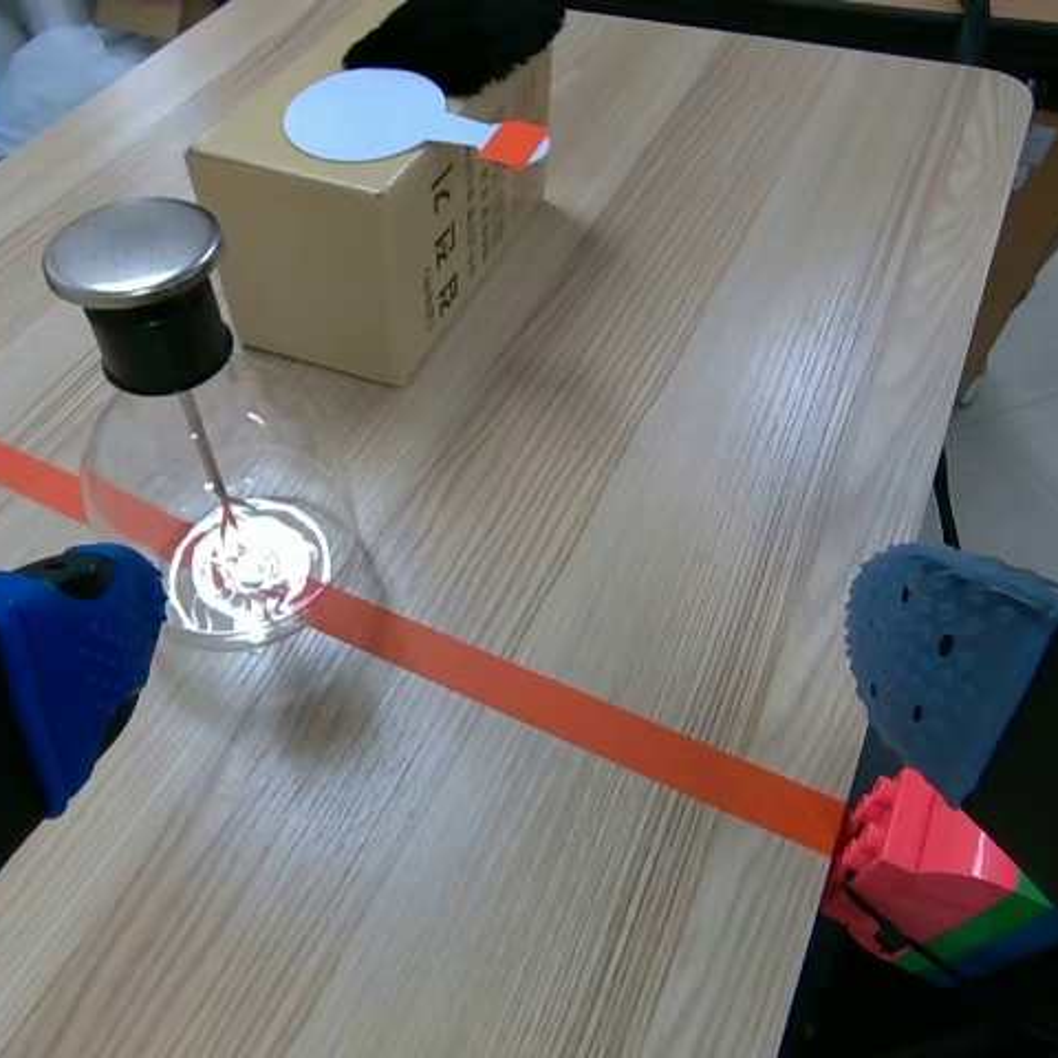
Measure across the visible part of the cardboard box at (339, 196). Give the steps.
Physical span ≈ 13.3 cm
Edges: (247, 99), (453, 317)
Span in pixels = sqrt((453 - 247)^2 + (317 - 99)^2) = 300 px
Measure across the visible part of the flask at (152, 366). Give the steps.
Physical span ≈ 16.2 cm
Edges: (78, 218), (286, 634)
Span in pixels = sqrt((286 - 78)^2 + (634 - 218)^2) = 465 px
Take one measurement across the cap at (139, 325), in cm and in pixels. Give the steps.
Physical span ≈ 5.4 cm
Edges: (127, 202), (146, 393)
Span in pixels = sqrt((146 - 127)^2 + (393 - 202)^2) = 192 px
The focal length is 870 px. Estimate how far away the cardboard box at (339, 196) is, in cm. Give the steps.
Distance from the camera = focal length * physical span / span in pixels = 870 * 13.3 / 300 = 38.6 cm
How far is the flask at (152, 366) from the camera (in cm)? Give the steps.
Distance from the camera = focal length * physical span / span in pixels = 870 * 16.2 / 465 = 30.3 cm
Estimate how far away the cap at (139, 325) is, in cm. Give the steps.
Distance from the camera = focal length * physical span / span in pixels = 870 * 5.4 / 192 = 24.5 cm
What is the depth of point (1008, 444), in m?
1.28
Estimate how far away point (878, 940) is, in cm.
27.7
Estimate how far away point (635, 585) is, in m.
0.34
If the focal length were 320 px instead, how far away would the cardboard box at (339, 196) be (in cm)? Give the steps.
Distance from the camera = focal length * physical span / span in pixels = 320 * 13.3 / 300 = 14.2 cm
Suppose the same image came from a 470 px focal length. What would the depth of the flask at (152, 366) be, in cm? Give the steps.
Distance from the camera = focal length * physical span / span in pixels = 470 * 16.2 / 465 = 16.4 cm
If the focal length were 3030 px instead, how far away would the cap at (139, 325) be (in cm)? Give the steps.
Distance from the camera = focal length * physical span / span in pixels = 3030 * 5.4 / 192 = 85.2 cm
